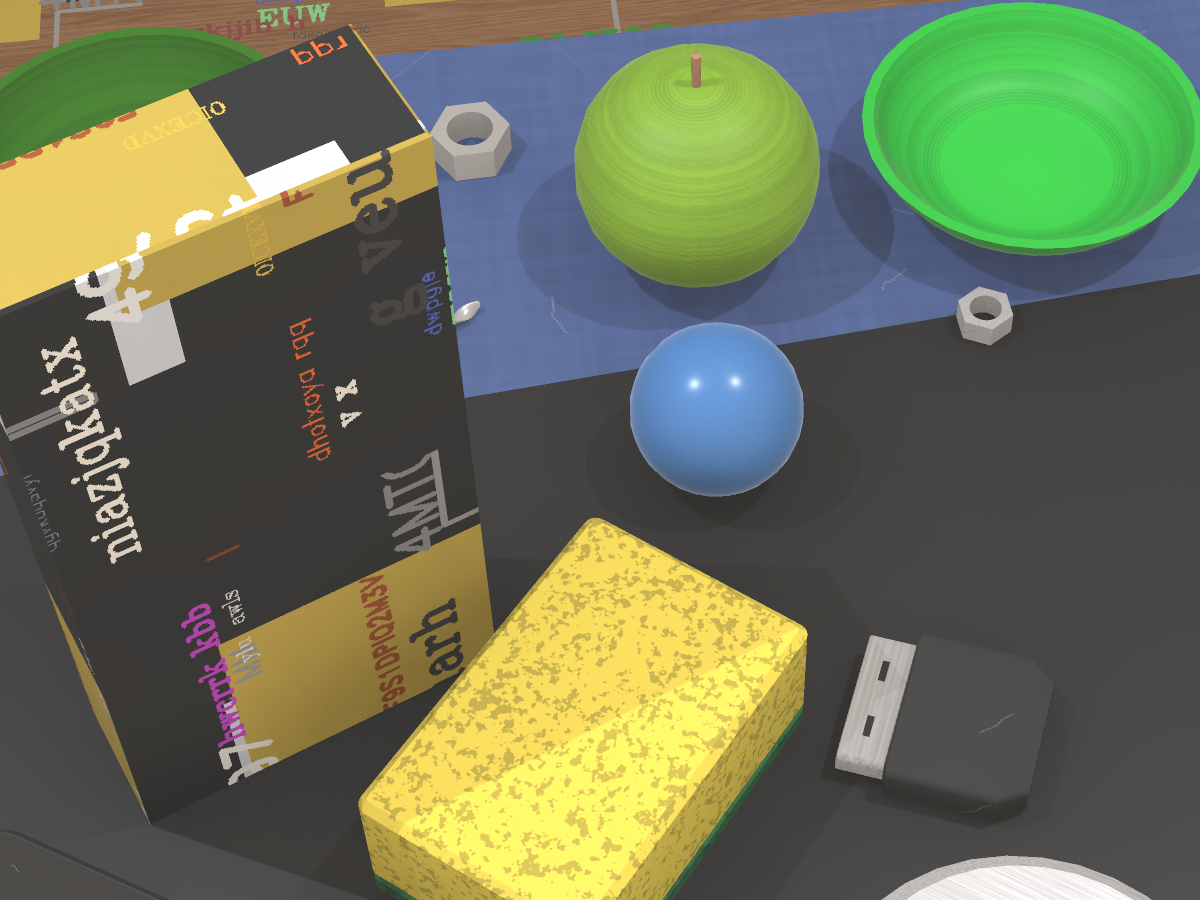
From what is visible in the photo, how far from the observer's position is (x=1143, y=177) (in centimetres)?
68.3

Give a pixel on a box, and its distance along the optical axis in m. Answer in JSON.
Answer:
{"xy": [242, 415], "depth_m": 0.494}

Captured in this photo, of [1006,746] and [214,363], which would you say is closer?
[214,363]

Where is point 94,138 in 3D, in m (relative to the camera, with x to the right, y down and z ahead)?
(-0.093, -0.057, 0.466)

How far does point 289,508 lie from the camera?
523 millimetres

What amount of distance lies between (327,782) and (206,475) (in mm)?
114

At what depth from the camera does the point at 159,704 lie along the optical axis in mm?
550

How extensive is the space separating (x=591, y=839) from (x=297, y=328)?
0.425 ft

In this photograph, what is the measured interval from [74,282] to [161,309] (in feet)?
0.067

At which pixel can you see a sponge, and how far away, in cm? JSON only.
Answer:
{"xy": [591, 736], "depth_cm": 54.9}

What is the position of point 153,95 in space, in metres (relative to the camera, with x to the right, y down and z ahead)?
(-0.123, -0.098, 0.697)

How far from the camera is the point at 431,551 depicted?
561 mm

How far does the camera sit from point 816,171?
0.652 meters

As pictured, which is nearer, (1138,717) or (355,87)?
(355,87)

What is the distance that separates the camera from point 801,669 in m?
0.572

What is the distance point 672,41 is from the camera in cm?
73.1

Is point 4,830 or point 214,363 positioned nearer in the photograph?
point 214,363

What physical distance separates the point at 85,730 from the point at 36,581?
0.046 meters

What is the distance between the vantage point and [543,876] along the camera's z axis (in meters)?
0.529
